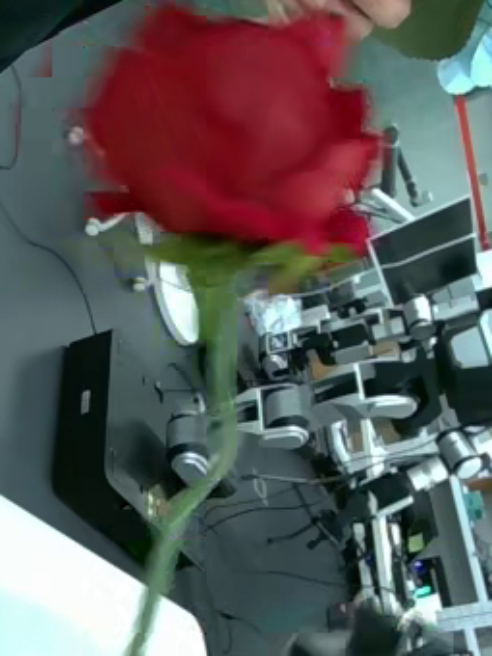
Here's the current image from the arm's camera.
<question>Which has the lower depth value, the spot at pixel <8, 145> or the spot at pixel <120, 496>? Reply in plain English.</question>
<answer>Between the spot at pixel <120, 496> and the spot at pixel <8, 145>, the nearer to the camera turns out to be the spot at pixel <120, 496>.</answer>
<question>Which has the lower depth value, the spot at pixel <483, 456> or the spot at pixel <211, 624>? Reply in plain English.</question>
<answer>Between the spot at pixel <211, 624> and the spot at pixel <483, 456>, the nearer to the camera turns out to be the spot at pixel <483, 456>.</answer>
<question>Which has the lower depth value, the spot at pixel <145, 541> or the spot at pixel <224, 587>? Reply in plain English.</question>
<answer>Between the spot at pixel <224, 587> and the spot at pixel <145, 541>, the nearer to the camera turns out to be the spot at pixel <145, 541>.</answer>
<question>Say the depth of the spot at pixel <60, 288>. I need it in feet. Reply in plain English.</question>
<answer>Measured from the camera, the spot at pixel <60, 288> is 8.9 feet away.</answer>
